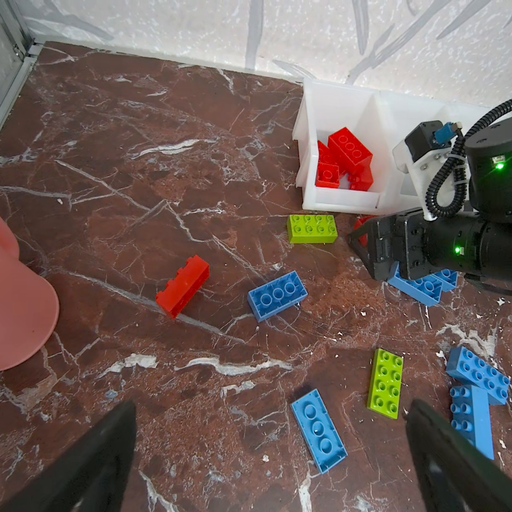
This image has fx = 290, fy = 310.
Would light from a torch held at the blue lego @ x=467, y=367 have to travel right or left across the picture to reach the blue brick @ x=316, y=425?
left
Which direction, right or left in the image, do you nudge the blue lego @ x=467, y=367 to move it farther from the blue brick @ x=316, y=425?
right
